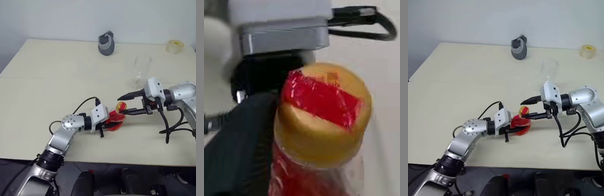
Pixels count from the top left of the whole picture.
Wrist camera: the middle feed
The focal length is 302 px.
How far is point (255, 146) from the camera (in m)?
0.069
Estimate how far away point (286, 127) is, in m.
0.097
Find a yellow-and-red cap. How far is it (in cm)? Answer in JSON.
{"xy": [323, 105], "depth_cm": 9.6}
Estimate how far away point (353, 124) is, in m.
0.094
